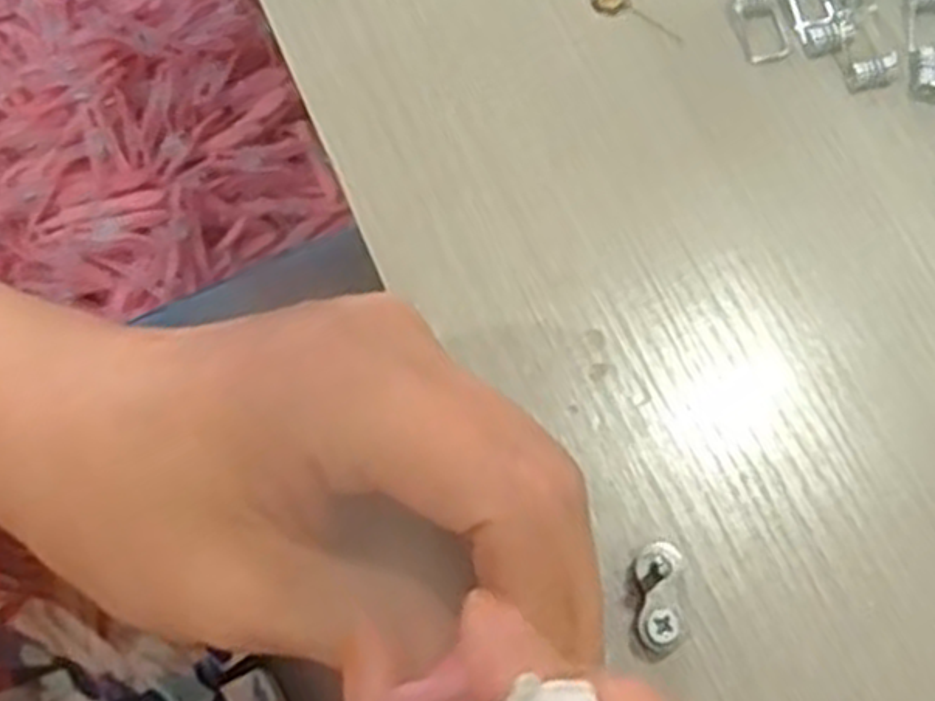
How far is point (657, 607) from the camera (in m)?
0.262
